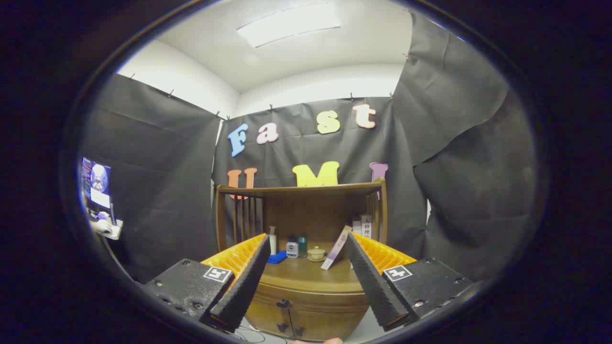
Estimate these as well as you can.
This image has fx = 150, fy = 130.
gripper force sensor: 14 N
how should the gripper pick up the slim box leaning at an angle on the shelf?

grip it gently by its narrow sides and lift slowly so it doesn't knock over the things next to it.

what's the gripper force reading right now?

14 N

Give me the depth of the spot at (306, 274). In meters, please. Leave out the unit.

0.481

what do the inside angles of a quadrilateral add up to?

they always add up to 360 degrees.

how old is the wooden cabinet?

can't tell from the photo

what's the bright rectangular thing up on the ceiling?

a ceiling light

